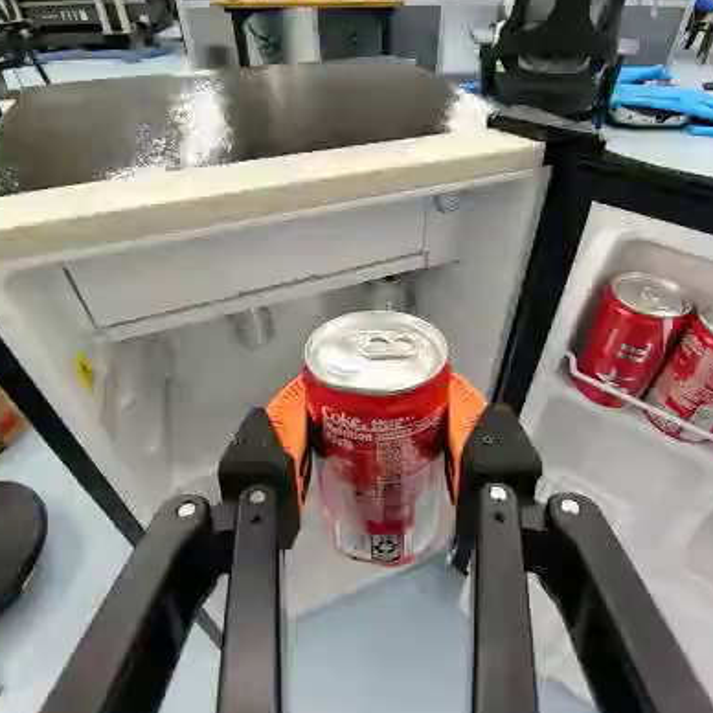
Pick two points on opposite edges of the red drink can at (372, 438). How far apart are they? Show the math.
True size ≈ 11.1 cm
Edge pixels: (365, 559), (381, 312)
Apparent size = sqrt((381 - 365)^2 + (559 - 312)^2) = 248 px
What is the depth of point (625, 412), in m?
0.357
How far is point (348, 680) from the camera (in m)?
0.713
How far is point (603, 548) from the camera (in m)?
0.111
